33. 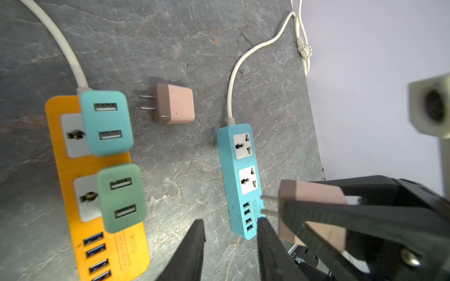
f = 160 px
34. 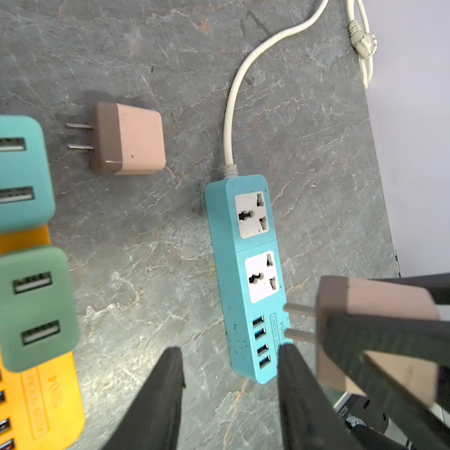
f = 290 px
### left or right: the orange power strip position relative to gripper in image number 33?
left

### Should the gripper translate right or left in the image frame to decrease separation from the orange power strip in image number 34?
left

